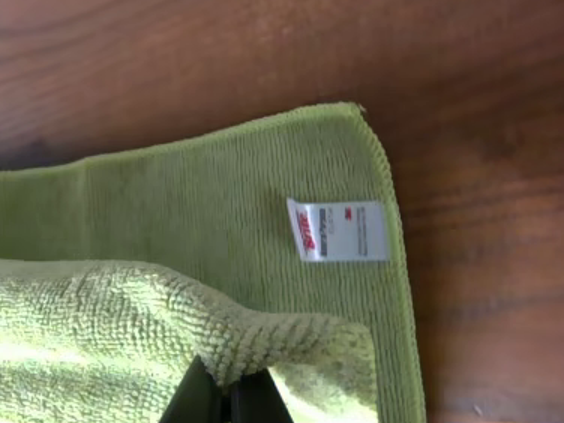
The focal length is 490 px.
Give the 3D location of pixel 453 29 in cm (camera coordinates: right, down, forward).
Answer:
(5.7, -6.1, 17.1)

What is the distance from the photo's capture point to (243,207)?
0.197 metres

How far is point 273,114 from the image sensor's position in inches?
7.72

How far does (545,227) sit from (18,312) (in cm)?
16.0

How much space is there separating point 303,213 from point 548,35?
96mm

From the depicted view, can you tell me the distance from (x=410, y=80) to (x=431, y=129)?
0.063 ft

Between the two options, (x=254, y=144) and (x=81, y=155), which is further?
(x=81, y=155)

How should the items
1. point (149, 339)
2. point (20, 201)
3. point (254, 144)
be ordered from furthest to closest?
1. point (20, 201)
2. point (254, 144)
3. point (149, 339)

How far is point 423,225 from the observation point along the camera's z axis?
6.78 inches

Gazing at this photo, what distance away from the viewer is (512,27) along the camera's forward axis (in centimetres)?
16.4

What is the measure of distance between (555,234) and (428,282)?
0.131 ft

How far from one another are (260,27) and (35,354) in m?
0.149

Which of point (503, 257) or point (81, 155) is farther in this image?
point (81, 155)

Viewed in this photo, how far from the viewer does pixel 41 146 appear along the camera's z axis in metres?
0.250

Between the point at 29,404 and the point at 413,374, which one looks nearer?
the point at 29,404

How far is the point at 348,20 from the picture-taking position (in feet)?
0.609

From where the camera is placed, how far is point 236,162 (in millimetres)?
200

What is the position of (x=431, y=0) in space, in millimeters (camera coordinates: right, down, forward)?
(51, -73, 174)

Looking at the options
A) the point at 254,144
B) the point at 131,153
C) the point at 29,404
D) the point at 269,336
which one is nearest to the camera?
the point at 269,336

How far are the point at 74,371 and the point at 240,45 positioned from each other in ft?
0.464

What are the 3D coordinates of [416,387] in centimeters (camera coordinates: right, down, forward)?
(4.3, 5.8, 16.6)

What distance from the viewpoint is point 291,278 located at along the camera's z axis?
184 millimetres

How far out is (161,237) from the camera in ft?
0.699
